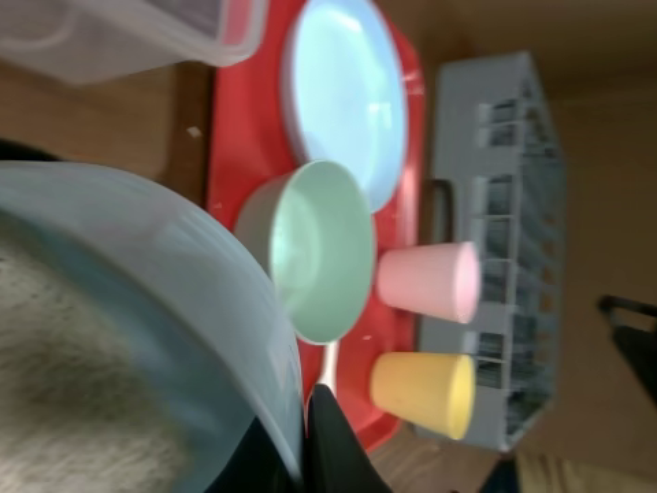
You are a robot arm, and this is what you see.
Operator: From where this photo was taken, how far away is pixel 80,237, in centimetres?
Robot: It's 6.4 centimetres away.
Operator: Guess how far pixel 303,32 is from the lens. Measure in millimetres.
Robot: Maybe 334 millimetres.
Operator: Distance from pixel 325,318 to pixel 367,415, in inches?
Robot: 6.8 inches or so.
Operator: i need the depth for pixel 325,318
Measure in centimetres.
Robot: Somewhere near 31.3 centimetres.
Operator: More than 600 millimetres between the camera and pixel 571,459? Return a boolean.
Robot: True
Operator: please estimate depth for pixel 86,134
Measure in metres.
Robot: Pixel 86,134 sits about 0.203 metres away.
